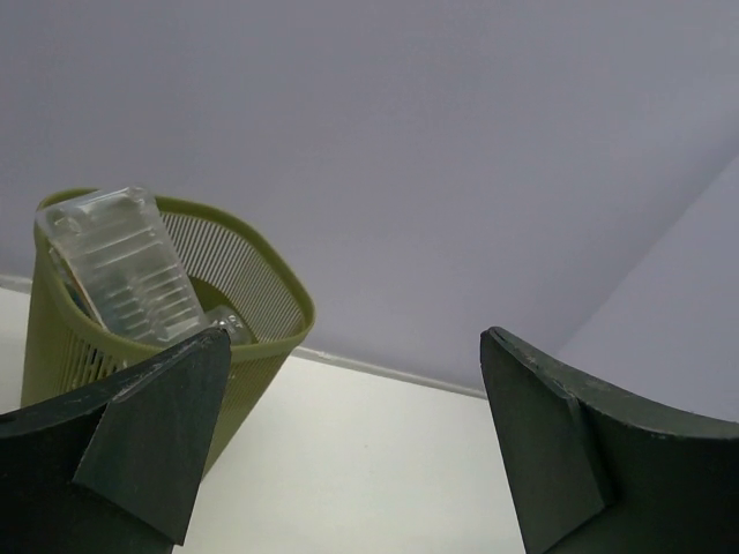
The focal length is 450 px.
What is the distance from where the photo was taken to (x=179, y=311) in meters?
0.399

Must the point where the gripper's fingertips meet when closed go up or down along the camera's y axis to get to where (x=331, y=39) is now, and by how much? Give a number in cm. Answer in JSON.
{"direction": "up", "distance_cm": 35.7}

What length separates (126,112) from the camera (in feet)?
2.060

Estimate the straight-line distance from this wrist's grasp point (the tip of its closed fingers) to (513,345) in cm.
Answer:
5.2

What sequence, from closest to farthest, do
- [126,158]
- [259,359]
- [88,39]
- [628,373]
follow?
[259,359] < [88,39] < [126,158] < [628,373]

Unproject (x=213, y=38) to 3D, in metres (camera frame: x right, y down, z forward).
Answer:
(-0.213, -0.327, 0.597)

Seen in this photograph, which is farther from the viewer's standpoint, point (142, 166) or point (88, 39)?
point (142, 166)

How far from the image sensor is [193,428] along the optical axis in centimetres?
12.0

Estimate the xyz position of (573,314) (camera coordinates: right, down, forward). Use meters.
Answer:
(0.472, 0.073, 1.060)

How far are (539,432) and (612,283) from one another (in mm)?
1057

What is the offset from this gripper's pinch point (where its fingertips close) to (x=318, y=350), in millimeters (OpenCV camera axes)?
(-110, 126, 812)

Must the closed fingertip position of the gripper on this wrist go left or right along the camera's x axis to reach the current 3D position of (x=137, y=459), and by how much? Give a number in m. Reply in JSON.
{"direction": "left", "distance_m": 0.043}

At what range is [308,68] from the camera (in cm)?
64.4

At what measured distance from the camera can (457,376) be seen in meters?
1.109

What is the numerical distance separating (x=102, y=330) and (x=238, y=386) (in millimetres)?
142

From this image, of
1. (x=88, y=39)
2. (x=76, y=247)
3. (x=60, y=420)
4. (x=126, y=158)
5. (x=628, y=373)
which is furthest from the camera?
(x=628, y=373)

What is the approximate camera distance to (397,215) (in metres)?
0.813

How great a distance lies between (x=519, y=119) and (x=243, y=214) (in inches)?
19.19

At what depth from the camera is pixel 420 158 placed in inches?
29.87

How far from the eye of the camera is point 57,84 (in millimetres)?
592

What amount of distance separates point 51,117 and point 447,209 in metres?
0.622

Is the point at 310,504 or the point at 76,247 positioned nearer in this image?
the point at 76,247

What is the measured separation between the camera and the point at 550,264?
0.956m

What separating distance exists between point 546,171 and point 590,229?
187mm

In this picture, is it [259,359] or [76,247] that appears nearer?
[76,247]

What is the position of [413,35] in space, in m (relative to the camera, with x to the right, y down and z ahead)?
(0.059, -0.357, 0.644)

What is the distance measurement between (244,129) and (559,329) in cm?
83.2
